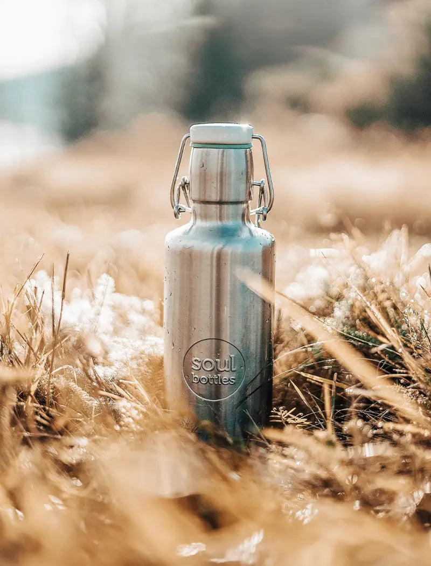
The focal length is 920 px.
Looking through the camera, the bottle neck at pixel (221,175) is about 59.4 cm away.
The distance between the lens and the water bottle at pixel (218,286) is 59.6 cm.
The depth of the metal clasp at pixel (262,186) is 64.2 cm.
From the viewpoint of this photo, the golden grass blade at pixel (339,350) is 60.5 cm away.
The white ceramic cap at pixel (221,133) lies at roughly 59.0 cm from the camera.
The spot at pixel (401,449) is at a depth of 53.1 cm.
